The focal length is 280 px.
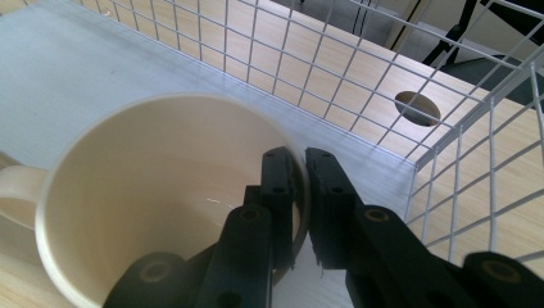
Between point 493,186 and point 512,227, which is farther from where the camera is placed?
point 512,227

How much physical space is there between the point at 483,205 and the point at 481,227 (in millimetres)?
22

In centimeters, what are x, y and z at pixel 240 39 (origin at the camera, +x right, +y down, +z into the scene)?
(-3.4, -12.5, 30.4)

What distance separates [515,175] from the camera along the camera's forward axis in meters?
0.259

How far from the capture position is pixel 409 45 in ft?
4.607

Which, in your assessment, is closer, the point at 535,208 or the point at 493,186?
the point at 493,186

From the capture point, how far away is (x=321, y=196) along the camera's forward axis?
3.11 inches

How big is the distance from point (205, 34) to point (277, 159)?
0.254 meters

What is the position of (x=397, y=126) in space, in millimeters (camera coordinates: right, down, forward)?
(121, -26, 269)

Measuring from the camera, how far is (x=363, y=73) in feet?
1.019

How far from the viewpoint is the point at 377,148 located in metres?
0.233

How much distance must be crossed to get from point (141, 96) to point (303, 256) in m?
0.176

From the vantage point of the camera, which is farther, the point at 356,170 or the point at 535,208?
the point at 535,208

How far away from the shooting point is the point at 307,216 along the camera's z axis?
0.086m

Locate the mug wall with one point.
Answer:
(159,193)

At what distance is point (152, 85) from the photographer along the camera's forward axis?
9.30 inches

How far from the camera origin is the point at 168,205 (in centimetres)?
16.9
